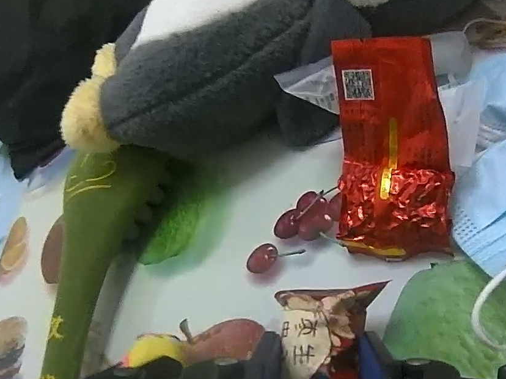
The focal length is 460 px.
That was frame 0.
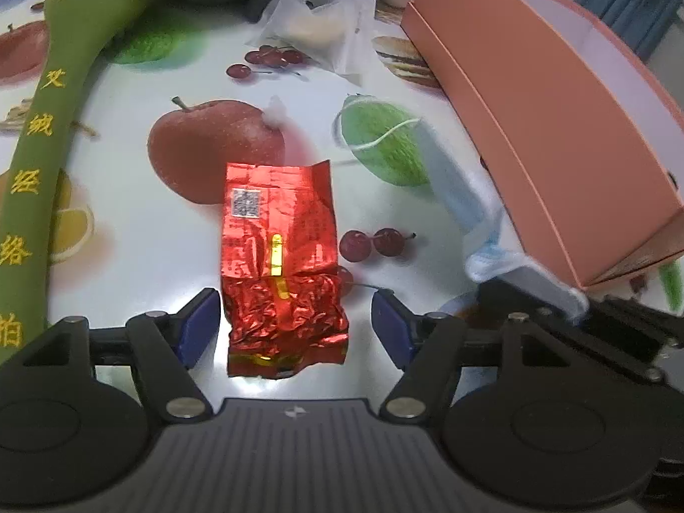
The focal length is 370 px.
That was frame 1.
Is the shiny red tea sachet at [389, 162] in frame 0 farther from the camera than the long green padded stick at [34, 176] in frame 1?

Yes

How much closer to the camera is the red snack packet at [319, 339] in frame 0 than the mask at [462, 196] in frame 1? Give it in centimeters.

2.3 cm

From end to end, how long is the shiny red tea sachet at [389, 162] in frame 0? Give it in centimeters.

10.0 cm

